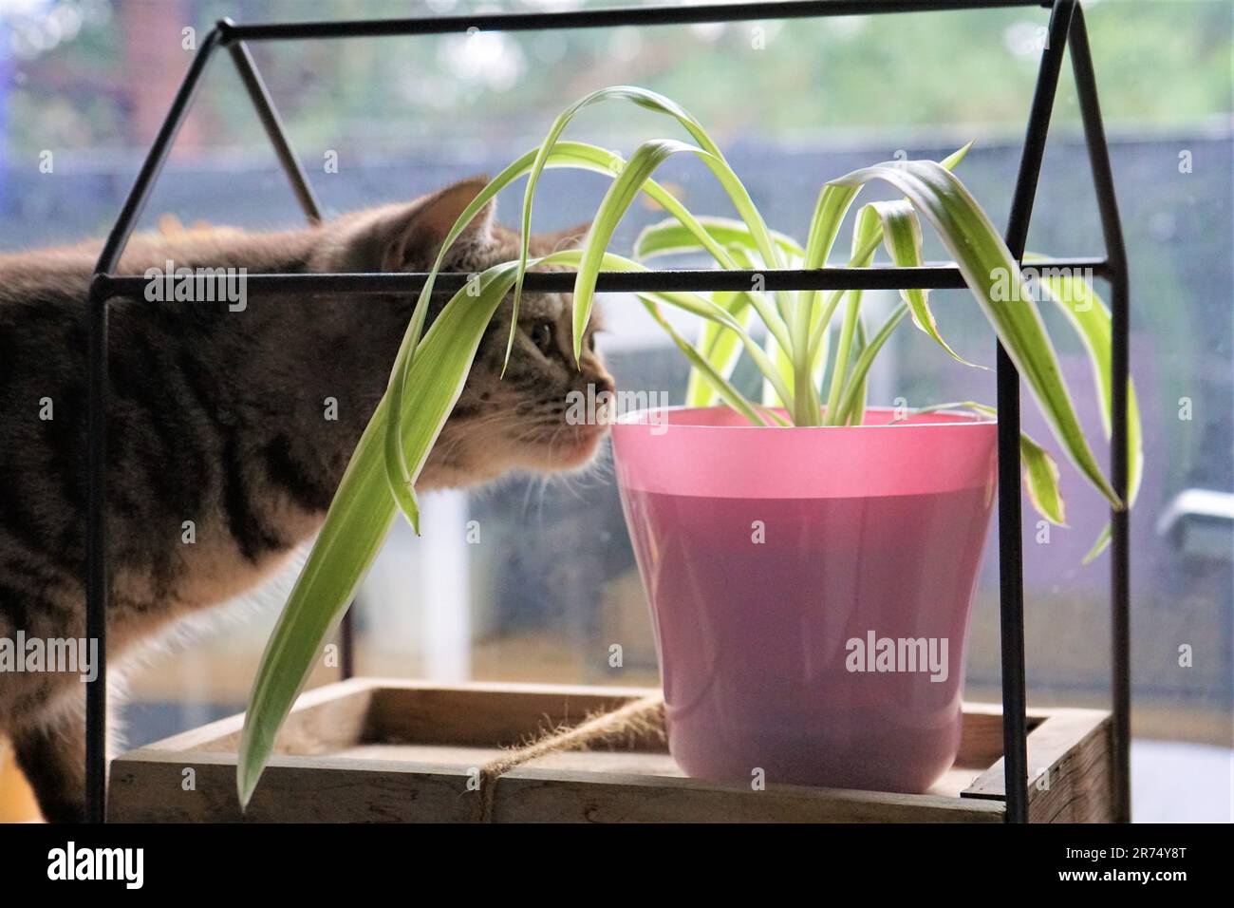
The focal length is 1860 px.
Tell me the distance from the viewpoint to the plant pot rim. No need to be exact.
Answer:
It's roughly 621 mm from the lens.
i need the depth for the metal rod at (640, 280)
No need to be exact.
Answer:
About 573 mm from the camera.
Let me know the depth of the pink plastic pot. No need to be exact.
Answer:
Close to 603 mm.
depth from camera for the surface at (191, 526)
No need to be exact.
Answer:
The surface at (191, 526) sits about 702 mm away.
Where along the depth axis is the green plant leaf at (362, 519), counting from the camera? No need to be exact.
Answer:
The green plant leaf at (362, 519) sits about 550 mm away.
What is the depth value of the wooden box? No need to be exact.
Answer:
Depth: 604 mm.
